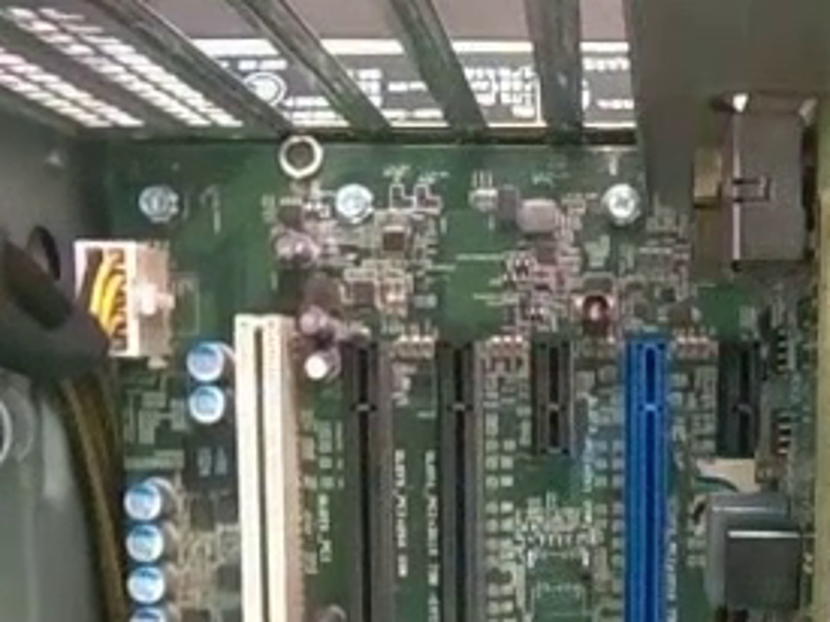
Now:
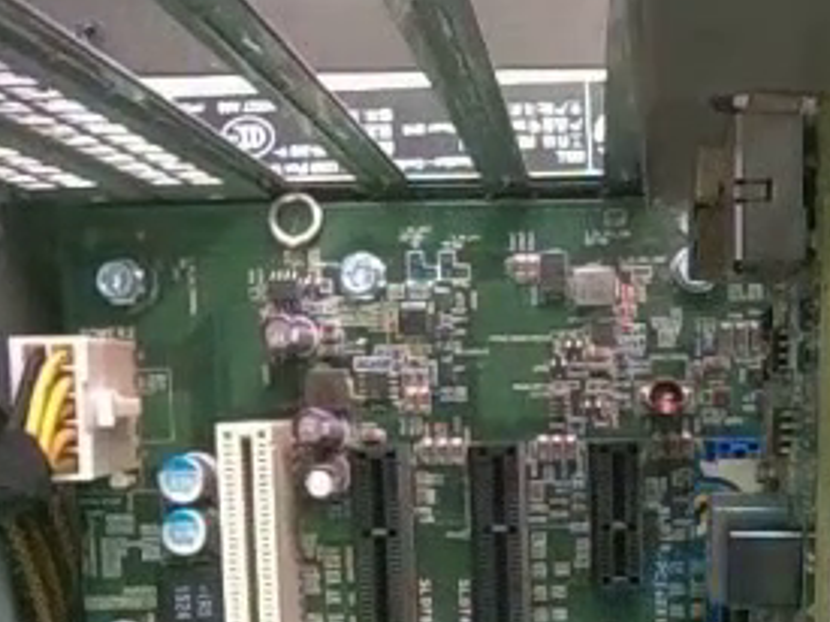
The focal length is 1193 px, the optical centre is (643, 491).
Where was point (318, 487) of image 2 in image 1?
[315, 371]
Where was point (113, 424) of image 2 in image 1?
[153, 313]
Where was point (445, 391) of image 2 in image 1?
[418, 298]
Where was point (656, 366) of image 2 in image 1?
[588, 282]
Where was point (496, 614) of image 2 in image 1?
[455, 479]
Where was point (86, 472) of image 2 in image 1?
[132, 350]
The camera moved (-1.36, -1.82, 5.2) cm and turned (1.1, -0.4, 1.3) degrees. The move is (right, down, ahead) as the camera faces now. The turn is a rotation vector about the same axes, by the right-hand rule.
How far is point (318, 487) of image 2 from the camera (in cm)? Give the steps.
Match in image 1: (315, 371)
Lens distortion: small
Corrected for the turn = (315, 371) rotated by (-1.1, 0.4, -1.3) degrees = (322, 402)
Parallax in y = 402 - 487 = -85 px
Pixels from centre = 402 - 491 = -89 px
Depth = (focal length * move down - pixels from centre * move ahead) / parallax = (1193 * (-1.82) - (-89) * 5.2) / (-85) = (-2171.26 - (-462.8)) / (-85) = -1708.46 / (-85) = 20.1 cm
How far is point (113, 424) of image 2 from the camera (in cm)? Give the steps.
Match in image 1: (153, 313)
Lens distortion: small
Corrected for the turn = (153, 313) rotated by (-1.1, 0.4, -1.3) degrees = (160, 348)
Parallax in y = 348 - 424 = -76 px
Pixels from centre = 348 - 491 = -143 px
Depth = (focal length * move down - pixels from centre * move ahead) / parallax = (1193 * (-1.82) - (-143) * 5.2) / (-76) = (-2171.26 - (-743.6)) / (-76) = -1427.66 / (-76) = 18.8 cm
